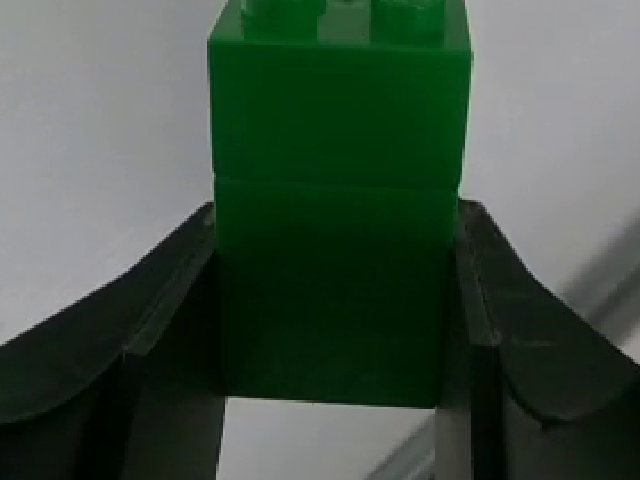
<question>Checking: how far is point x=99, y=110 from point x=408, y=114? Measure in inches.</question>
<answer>7.9</answer>
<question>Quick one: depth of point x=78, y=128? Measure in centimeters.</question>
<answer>28.8</answer>
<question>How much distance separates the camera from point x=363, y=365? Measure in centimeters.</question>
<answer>13.2</answer>
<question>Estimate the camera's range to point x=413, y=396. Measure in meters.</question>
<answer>0.135</answer>
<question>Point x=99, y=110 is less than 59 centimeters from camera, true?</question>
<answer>yep</answer>
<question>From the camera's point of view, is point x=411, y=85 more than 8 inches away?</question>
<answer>nope</answer>
